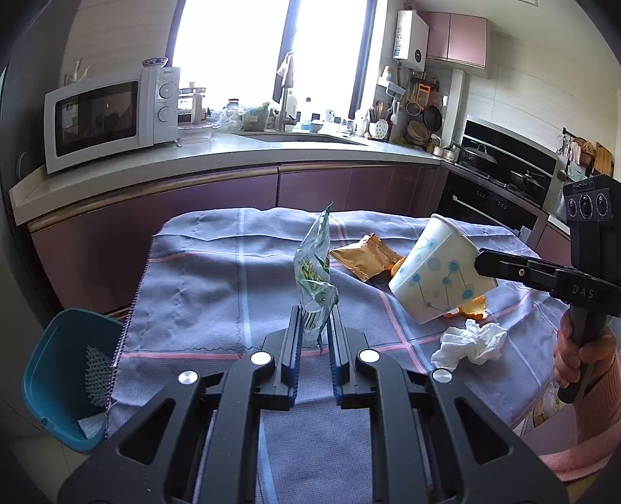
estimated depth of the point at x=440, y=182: 60.0 in
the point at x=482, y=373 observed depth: 7.6 in
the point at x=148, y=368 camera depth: 5.9 in
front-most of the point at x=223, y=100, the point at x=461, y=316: the point at x=461, y=316
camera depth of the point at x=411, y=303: 7.5 in
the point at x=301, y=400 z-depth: 6.5 in
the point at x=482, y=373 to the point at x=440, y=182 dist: 64.9 in
